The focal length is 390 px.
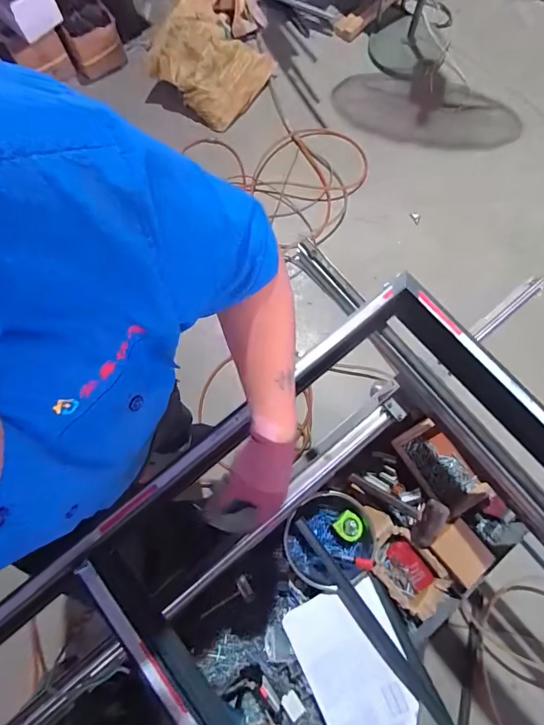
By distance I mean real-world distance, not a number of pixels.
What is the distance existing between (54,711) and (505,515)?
1104mm

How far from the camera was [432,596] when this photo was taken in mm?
960

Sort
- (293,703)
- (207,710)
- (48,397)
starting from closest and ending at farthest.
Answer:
(48,397) < (207,710) < (293,703)

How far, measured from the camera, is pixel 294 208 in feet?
6.366

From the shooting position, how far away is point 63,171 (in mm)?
189

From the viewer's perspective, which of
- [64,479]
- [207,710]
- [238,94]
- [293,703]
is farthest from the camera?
[238,94]

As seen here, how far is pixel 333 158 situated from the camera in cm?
207.2

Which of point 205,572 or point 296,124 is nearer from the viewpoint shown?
point 205,572

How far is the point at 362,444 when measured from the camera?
89.6cm

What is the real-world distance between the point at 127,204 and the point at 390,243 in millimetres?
1862

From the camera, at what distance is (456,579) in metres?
0.935

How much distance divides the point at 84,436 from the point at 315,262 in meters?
0.638

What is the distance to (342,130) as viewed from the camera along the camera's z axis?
2.161m

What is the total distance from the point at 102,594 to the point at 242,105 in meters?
2.307

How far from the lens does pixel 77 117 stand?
0.194 meters

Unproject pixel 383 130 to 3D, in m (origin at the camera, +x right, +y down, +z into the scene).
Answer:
(0.623, -1.302, 2.170)

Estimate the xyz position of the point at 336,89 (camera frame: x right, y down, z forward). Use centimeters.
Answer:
(37.8, -158.8, 225.2)

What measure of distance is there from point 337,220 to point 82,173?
1870 millimetres

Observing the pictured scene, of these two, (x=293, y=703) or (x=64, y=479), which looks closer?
(x=64, y=479)

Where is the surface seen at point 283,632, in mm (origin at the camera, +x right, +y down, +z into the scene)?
(29, 647, 928)

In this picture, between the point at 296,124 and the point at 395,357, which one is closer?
the point at 395,357

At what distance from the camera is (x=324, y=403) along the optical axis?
5.660 ft

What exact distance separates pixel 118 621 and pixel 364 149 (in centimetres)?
231.8
